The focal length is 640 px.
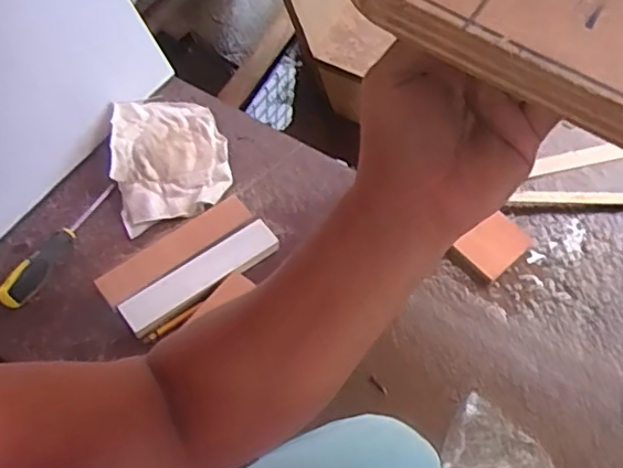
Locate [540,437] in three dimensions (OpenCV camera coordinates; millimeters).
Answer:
(373, 332, 1043)

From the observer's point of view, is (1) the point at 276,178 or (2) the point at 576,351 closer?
(1) the point at 276,178

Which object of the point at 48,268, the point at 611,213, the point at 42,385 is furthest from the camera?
the point at 611,213

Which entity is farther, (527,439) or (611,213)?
(611,213)

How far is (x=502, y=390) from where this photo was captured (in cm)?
107.5

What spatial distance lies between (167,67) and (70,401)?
2.164 ft

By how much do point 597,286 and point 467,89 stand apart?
3.165ft

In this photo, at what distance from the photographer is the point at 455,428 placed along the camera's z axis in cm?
103.3

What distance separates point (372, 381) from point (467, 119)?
794 millimetres

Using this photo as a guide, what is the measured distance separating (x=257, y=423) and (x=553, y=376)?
0.835 meters

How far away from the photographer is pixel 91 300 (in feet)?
2.474

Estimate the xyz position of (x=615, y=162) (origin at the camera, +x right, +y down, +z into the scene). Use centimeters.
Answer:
(63.7, -14.9, 134.0)

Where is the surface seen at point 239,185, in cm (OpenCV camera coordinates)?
(-9.5, -6.3, 84.4)

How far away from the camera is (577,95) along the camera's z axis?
23.5 centimetres

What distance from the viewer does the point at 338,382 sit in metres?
0.381

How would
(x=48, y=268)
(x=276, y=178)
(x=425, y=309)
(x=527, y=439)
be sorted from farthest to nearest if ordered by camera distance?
(x=425, y=309), (x=527, y=439), (x=276, y=178), (x=48, y=268)

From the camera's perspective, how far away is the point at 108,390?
1.204 ft

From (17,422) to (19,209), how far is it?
590 millimetres

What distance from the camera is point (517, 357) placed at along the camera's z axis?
1100 mm

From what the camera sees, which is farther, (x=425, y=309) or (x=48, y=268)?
(x=425, y=309)

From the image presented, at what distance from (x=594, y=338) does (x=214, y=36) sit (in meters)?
0.989

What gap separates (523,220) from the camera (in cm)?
123.9

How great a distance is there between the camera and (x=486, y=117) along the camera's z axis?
1.080 feet
